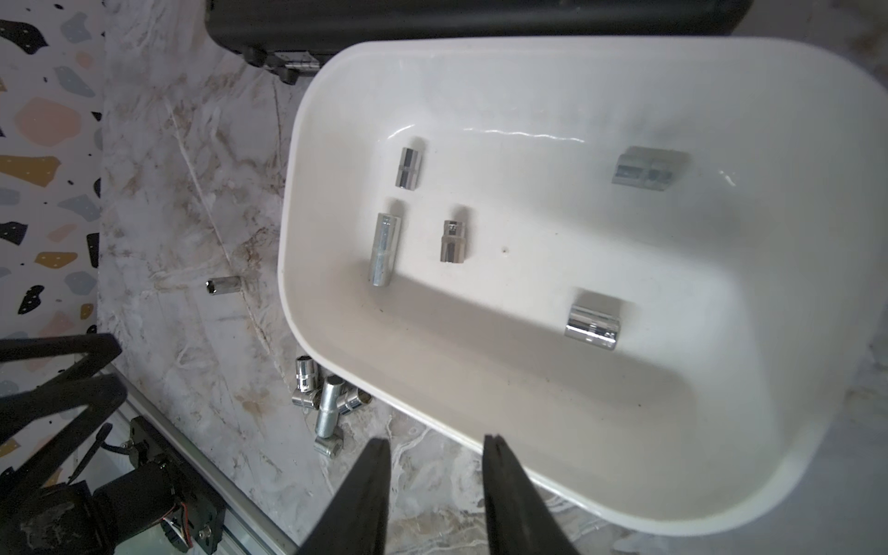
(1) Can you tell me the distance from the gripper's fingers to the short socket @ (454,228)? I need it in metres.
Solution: 0.13
